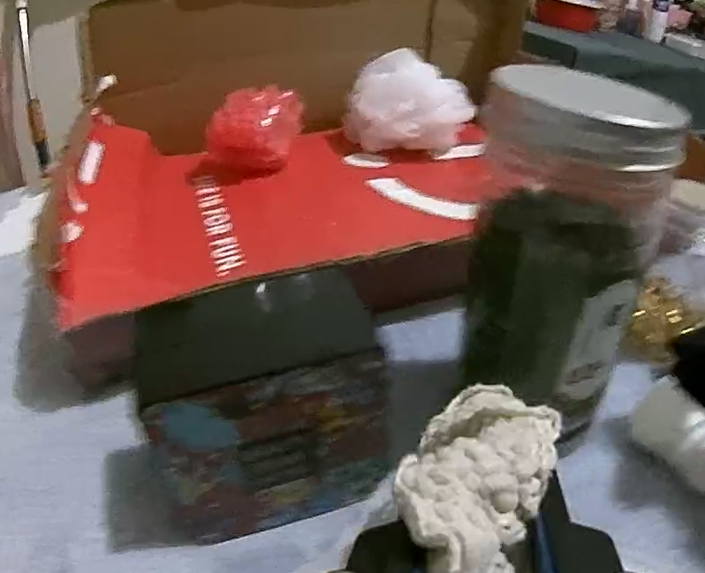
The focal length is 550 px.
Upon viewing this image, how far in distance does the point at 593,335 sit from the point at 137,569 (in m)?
0.16

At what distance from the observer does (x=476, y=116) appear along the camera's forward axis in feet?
1.59

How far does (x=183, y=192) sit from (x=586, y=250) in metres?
0.30

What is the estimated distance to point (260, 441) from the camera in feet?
0.46

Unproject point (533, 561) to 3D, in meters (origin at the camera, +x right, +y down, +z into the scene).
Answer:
(0.031, 0.050, 0.085)

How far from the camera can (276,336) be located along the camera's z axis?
0.14 metres

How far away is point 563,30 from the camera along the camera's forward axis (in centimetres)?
108.5

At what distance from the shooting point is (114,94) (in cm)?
37.6

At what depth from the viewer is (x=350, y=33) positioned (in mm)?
417

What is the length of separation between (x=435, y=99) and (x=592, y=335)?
0.935 feet

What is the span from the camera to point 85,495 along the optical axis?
0.555 feet

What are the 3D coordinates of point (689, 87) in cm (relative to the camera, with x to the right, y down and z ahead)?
(70.2, -46.4, 96.4)

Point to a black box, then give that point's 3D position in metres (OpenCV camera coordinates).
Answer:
(265, 398), at (-0.022, 0.027, 0.133)

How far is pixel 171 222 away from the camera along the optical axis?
32.5cm

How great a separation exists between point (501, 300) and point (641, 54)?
109.9cm

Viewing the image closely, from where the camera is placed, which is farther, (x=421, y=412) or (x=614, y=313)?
(x=421, y=412)

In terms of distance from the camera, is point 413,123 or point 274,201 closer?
point 274,201
